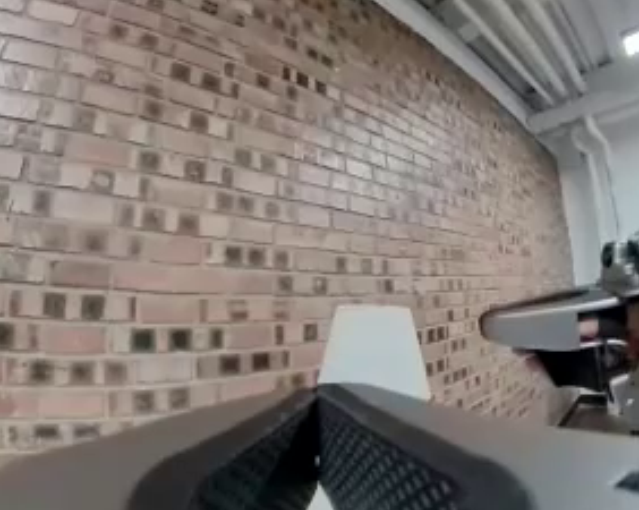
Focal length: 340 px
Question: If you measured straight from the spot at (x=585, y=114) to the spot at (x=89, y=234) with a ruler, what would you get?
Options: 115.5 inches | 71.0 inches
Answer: 115.5 inches

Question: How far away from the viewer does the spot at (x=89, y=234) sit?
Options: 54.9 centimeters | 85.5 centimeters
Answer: 54.9 centimeters

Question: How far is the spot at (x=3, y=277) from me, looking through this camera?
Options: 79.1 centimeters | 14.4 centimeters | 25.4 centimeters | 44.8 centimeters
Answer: 44.8 centimeters

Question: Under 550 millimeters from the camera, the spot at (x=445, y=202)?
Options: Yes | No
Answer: No

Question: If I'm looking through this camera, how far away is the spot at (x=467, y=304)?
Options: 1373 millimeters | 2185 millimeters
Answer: 1373 millimeters

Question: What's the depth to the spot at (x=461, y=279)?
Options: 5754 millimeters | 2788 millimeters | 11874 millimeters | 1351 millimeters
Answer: 1351 millimeters

